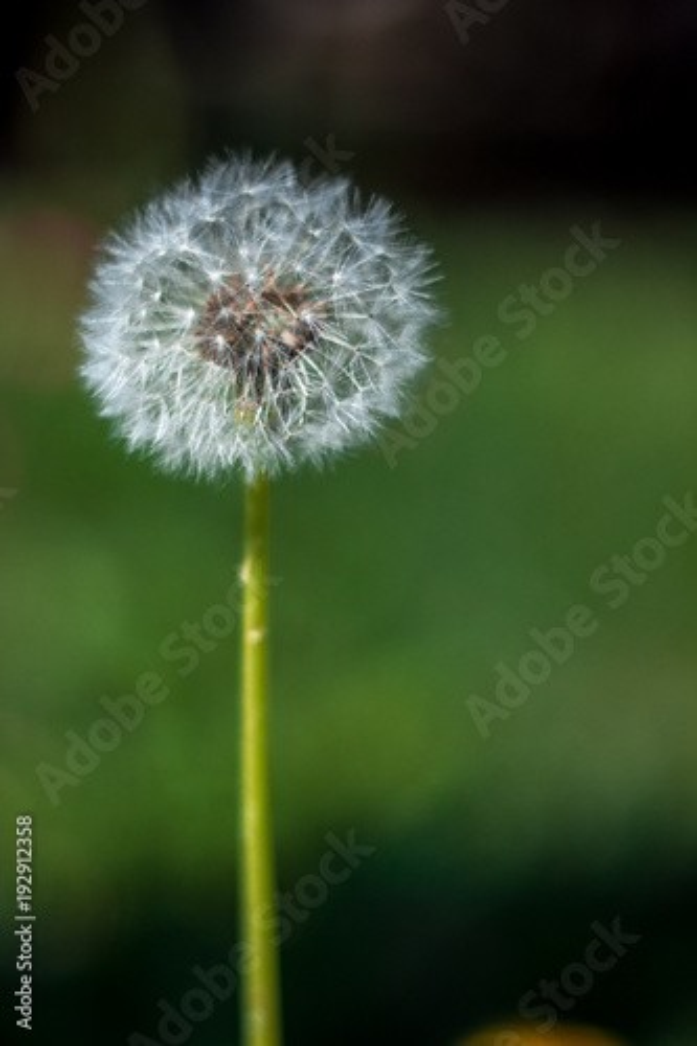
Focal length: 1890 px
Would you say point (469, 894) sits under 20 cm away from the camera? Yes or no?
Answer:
No.
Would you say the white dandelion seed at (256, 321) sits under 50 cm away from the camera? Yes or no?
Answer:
Yes.
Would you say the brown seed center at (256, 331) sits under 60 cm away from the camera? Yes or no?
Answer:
Yes.
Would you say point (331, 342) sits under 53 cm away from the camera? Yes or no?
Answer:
Yes.
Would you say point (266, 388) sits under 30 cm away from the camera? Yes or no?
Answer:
Yes.
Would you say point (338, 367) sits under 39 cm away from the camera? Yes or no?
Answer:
Yes.
